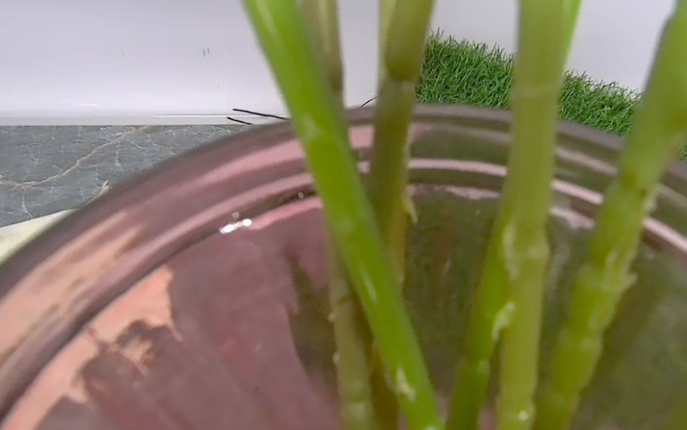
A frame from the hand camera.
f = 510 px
farther from camera: point <17, 189> or point <179, 109>? Use a full sentence.

Between point <17, 189> and point <179, 109>, the one lying at greater depth is point <179, 109>.

Give the range difference of point <123, 151> relative to point <669, 41>. Use a full sentence.

Measured from the camera, point <123, 151> sits behind point <669, 41> by 14.4in.

Is point <140, 52> more than 7in from where the picture was taken? Write 1 for yes and 0 for no.

1

What's the distance to point <71, 113> from the camera position? Use a full sentence.

Point <71, 113> sits 18.0in from the camera.

Give the depth of point <77, 28> relative to the camera. Use a full sentence.

The distance between the camera and point <77, 28> comes out to 16.7in.

Distance of point <669, 41> relative to point <140, 52>? Tell me briefly.

Straight-line distance, point <140, 52> to point <669, 41>: 17.6in.

